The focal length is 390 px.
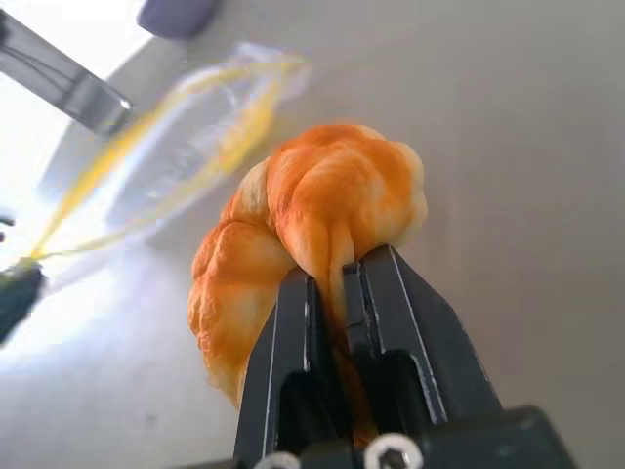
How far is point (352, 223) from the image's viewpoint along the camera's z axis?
0.082 metres

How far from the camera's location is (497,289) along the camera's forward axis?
112 mm

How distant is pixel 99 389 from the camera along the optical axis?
22.7 cm

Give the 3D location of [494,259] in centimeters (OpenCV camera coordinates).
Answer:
(5.7, 0.8, 11.7)

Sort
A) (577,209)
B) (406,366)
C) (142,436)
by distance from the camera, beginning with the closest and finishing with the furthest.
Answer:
1. (406,366)
2. (577,209)
3. (142,436)

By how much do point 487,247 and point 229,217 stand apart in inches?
3.17

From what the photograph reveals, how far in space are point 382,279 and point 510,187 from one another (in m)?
0.081

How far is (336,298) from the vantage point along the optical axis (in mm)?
77

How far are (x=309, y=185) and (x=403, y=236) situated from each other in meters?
0.025

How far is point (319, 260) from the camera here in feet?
0.259

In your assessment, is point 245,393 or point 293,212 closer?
point 245,393

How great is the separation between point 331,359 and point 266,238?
41 mm

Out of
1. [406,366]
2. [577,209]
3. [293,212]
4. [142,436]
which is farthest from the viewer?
[142,436]

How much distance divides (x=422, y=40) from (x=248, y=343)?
0.179 metres

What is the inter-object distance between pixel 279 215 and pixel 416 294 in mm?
39

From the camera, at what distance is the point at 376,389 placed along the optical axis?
0.065m

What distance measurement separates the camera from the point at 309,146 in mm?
102

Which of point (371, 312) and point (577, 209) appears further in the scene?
point (577, 209)

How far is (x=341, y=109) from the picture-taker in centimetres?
21.0

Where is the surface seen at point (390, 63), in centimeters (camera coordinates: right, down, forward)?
(4.3, -9.1, 20.5)

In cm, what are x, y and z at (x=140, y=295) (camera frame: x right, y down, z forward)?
(-11.1, 4.0, 25.2)

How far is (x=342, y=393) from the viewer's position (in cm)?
7.0

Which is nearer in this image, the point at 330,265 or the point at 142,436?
the point at 330,265
